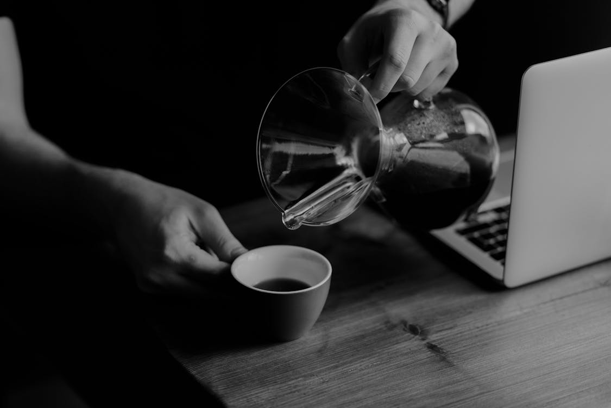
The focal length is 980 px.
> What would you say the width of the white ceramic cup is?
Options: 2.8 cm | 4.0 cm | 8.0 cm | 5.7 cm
8.0 cm
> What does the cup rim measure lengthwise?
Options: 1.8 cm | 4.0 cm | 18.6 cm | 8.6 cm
8.6 cm
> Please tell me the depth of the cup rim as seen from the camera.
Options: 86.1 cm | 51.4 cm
86.1 cm
